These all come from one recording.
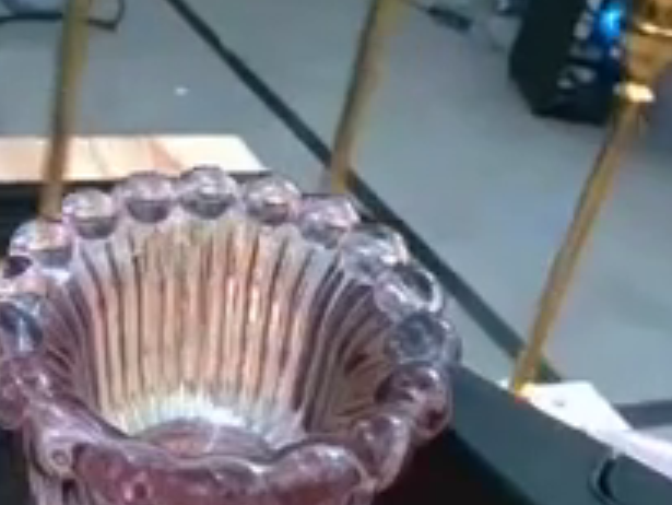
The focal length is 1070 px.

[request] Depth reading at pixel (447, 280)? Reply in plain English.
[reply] It's about 8.5 ft away.
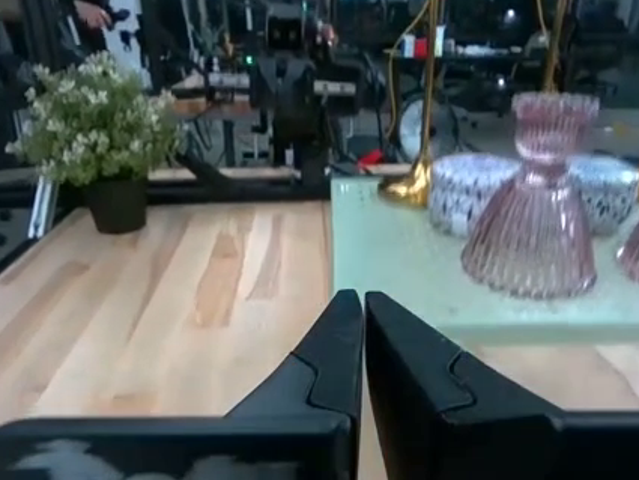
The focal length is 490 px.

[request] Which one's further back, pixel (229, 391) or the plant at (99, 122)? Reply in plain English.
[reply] Looks like the plant at (99, 122).
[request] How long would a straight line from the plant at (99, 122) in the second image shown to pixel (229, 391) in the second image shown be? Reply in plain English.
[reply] approx 1.2 ft
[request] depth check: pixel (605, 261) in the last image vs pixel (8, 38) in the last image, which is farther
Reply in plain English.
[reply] Pixel (8, 38) in the last image is more distant.
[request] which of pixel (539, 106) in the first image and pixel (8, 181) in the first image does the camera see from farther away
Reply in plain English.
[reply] Pixel (539, 106) in the first image is further away.
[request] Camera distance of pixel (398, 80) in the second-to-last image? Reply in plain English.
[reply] 12.1 ft, roughly.
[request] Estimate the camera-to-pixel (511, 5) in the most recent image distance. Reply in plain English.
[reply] 14.4 ft or so.
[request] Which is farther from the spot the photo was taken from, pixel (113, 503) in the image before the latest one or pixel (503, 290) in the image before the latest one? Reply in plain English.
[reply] My answer is pixel (503, 290) in the image before the latest one.
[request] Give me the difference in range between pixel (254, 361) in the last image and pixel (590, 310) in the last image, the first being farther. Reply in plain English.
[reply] Something like 0.6 ft.
